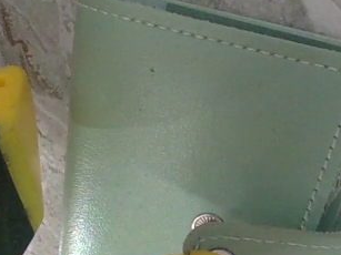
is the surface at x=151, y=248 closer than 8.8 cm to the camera No
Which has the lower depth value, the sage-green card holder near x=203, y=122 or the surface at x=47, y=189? Looks like the sage-green card holder near x=203, y=122.
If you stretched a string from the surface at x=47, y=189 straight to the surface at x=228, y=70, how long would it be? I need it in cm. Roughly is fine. They're about 9 cm apart.
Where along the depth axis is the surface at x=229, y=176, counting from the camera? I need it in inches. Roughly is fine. 4 in.
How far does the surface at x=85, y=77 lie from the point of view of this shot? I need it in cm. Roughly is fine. Roughly 11 cm.
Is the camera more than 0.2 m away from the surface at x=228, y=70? No
